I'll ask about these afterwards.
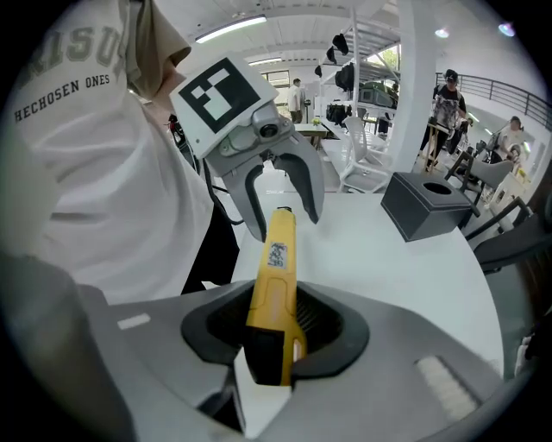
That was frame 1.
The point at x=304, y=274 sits 0.201 meters from the camera.
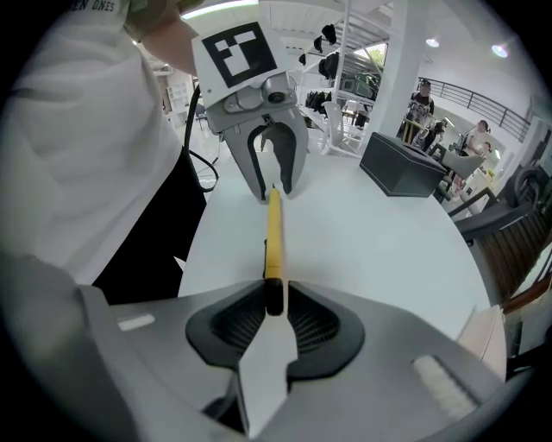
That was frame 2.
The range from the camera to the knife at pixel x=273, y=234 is 0.142 meters.
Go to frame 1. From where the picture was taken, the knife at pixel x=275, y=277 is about 0.096 meters away.
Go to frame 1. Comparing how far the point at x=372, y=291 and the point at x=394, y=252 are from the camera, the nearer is the point at x=372, y=291.
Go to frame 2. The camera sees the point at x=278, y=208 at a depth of 0.159 meters.
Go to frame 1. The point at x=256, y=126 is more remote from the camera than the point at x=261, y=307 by 0.023 meters.
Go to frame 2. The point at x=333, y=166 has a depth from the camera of 0.279 meters.
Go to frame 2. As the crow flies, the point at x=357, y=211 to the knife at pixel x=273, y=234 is 0.144 meters.
